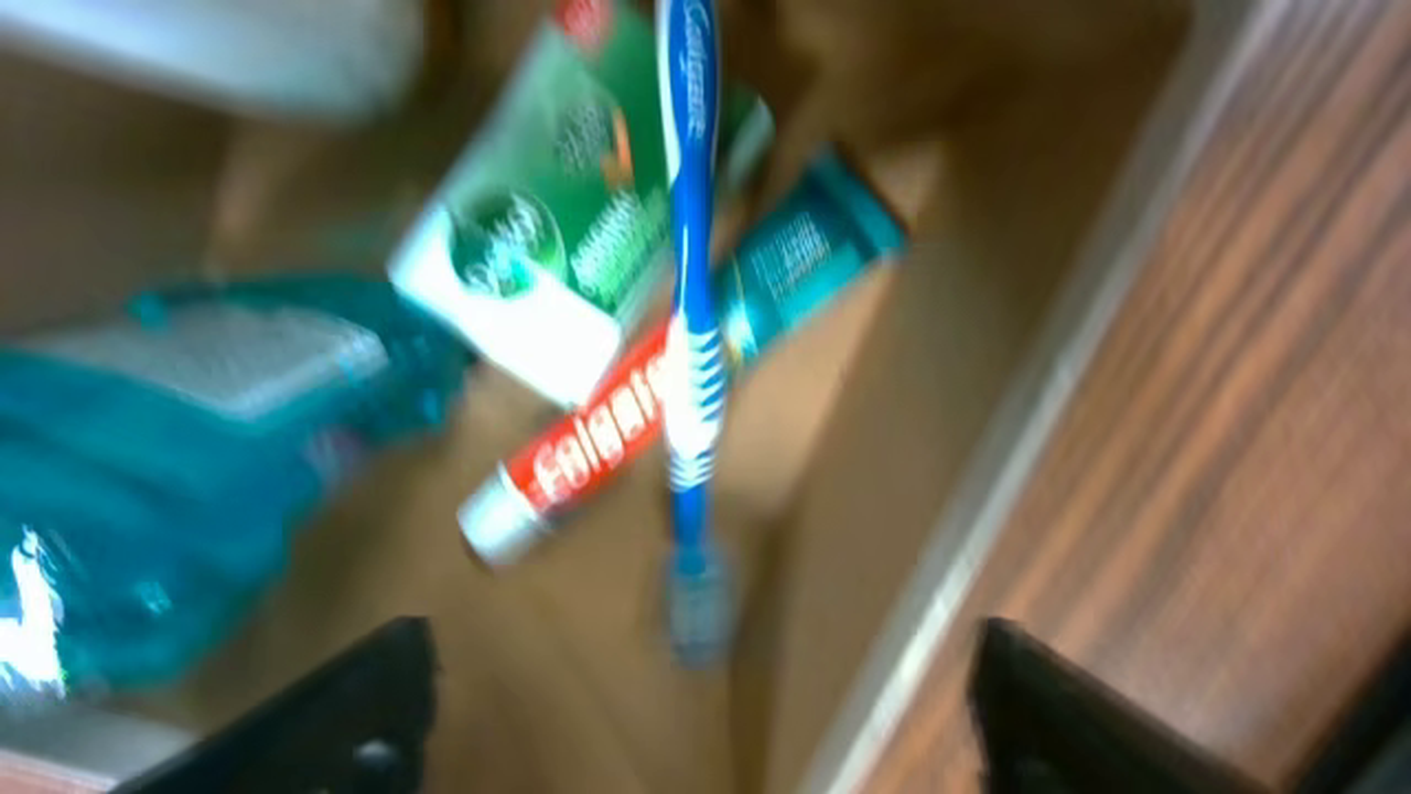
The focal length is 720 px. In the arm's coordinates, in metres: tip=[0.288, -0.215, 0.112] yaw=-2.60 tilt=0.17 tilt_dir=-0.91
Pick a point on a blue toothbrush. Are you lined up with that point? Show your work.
Blue toothbrush: pixel (697, 417)
Where the gripper would land: (710, 428)
Offset right in the picture ≈ -0.003 m
Offset up in the picture ≈ 0.003 m
Picture right, in the arm's axes = (cos(yaw), sin(yaw)) = (cos(-2.60), sin(-2.60)) = (-0.857, -0.516)
Picture up, in the arm's axes = (-sin(yaw), cos(yaw)) = (0.516, -0.857)
Move = offset right × picture right + offset up × picture up = -0.003 × (-0.857, -0.516) + 0.003 × (0.516, -0.857) = (0.004, -0.001) m
Goal = tip + move = (0.288, -0.215) + (0.004, -0.001) = (0.292, -0.216) m
Length of the move = √(0.004² + (-0.001)²) = 0.004 m
Lined up (within 0.02 m)? 0.004 < 0.02, so yes
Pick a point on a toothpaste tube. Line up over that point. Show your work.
Toothpaste tube: pixel (830, 230)
Where the gripper would land: (710, 428)
Offset right in the picture ≈ 0.032 m
Offset up in the picture ≈ 0.049 m
Picture right, in the arm's axes = (cos(yaw), sin(yaw)) = (cos(-2.60), sin(-2.60)) = (-0.857, -0.516)
Picture up, in the arm's axes = (-sin(yaw), cos(yaw)) = (0.516, -0.857)
Move = offset right × picture right + offset up × picture up = 0.032 × (-0.857, -0.516) + 0.049 × (0.516, -0.857) = (-0.002, -0.059) m
Goal = tip + move = (0.288, -0.215) + (-0.002, -0.059) = (0.286, -0.274) m
Length of the move = √((-0.002)² + (-0.059)²) = 0.059 m
Lined up already (within 0.02 m)? 0.059 ≥ 0.02, so no
